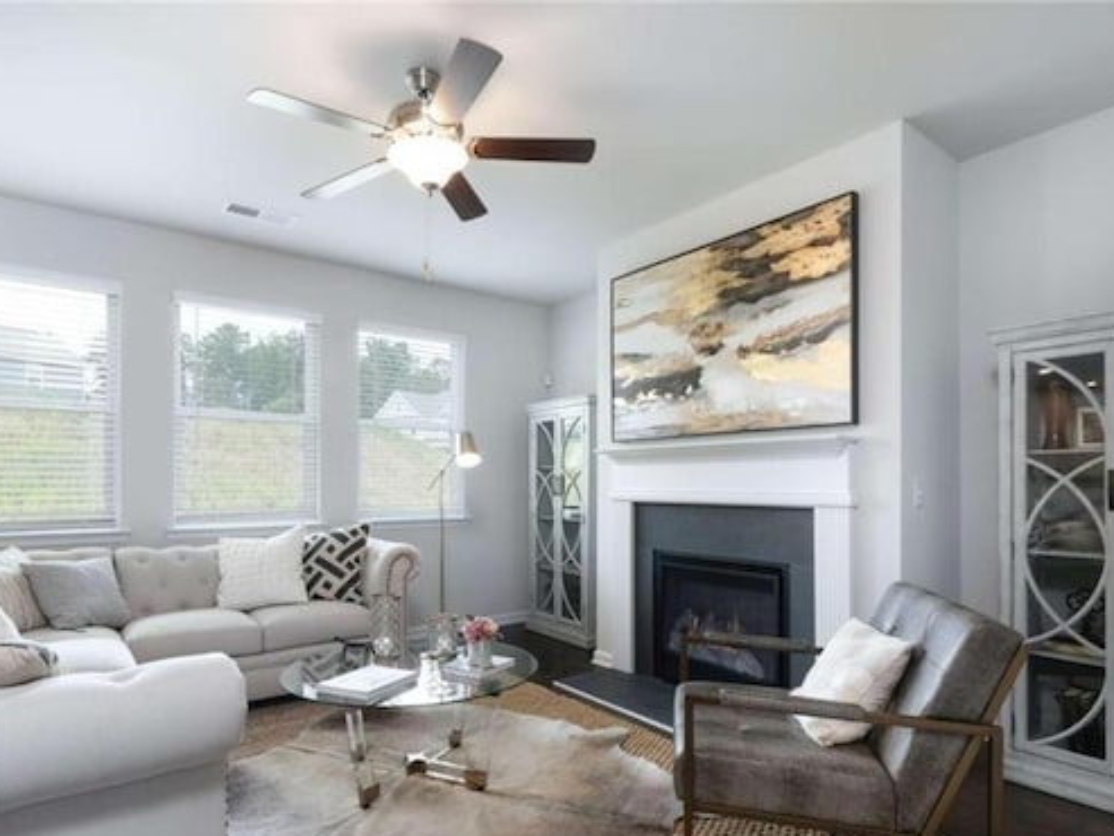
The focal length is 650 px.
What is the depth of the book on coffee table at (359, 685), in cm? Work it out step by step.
Edges: (316, 683), (414, 682)
Actual size ≈ 36.9 cm
Size in pixels = √((414 - 316)² + (683 - 682)²) = 98 px
Distance = focal length · actual size / size in pixels = 650 · 36.9 / 98 = 244.7 cm
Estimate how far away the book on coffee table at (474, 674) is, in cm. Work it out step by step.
Edges: (441, 670), (514, 664)
Actual size ≈ 30.0 cm
Size in pixels = √((514 - 441)² + (670 - 664)²) = 73 px
Distance = focal length · actual size / size in pixels = 650 · 30.0 / 73 = 267.1 cm
